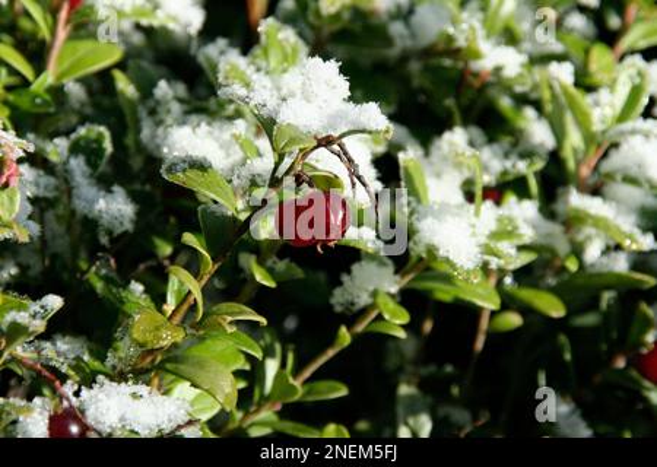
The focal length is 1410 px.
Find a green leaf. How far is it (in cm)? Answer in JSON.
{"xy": [456, 289], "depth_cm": 16.8}
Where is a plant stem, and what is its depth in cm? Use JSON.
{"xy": [330, 349], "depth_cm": 16.8}
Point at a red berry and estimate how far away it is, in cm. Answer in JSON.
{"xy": [313, 219], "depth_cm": 14.5}
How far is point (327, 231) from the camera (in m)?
0.145
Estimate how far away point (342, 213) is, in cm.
14.5
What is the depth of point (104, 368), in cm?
14.8
